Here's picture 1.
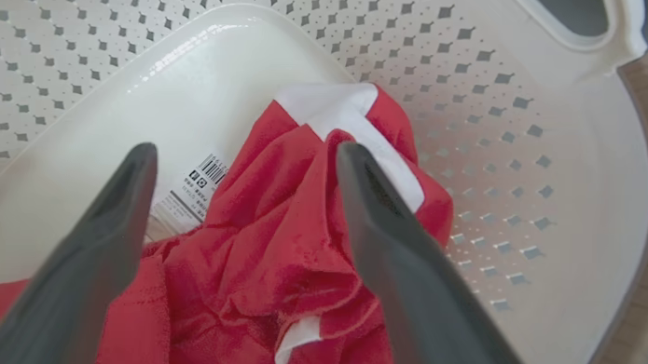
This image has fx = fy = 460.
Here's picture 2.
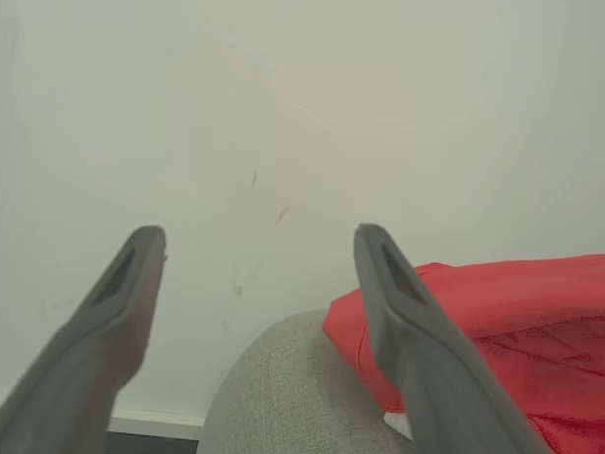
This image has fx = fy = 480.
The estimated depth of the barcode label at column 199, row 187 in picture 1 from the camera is 0.248 meters.
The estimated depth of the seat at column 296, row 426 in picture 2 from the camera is 0.261 meters.
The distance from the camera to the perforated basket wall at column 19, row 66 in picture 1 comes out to 0.186 meters.
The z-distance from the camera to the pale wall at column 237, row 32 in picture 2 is 0.425 meters.
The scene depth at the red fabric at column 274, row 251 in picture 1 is 0.172 meters.
